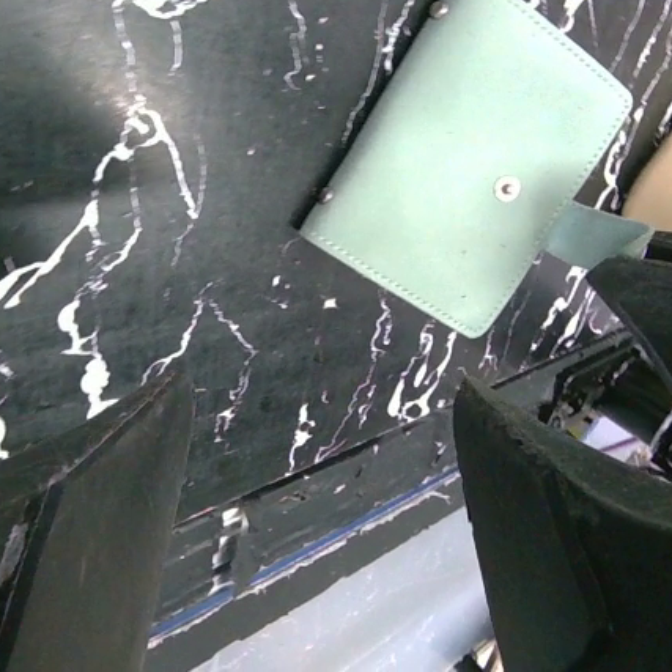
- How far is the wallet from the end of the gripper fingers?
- 9.7 cm
